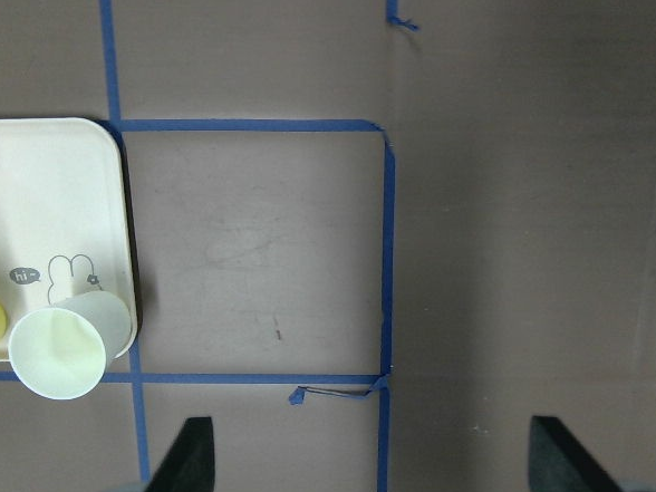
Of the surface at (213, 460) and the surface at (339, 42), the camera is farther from the surface at (339, 42).
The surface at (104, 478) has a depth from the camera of 52.9 centimetres.
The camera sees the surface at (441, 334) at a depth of 48.9 centimetres.
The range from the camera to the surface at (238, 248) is 47.6 centimetres.
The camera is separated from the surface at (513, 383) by 49.8 centimetres.
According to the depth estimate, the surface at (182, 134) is 45.6 centimetres from the camera.
